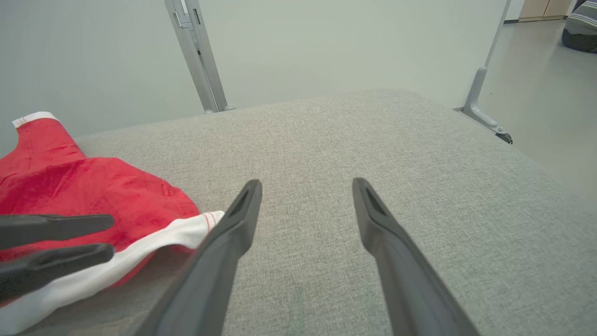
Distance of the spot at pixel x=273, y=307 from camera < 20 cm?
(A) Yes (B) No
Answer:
(A) Yes
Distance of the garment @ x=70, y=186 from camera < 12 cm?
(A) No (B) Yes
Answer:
(A) No
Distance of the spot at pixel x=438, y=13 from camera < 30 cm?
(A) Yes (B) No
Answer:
(B) No
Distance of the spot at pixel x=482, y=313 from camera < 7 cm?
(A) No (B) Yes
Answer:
(A) No
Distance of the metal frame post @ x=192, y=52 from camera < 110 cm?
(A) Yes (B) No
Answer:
(A) Yes
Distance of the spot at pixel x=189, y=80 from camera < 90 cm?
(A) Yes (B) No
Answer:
(A) Yes
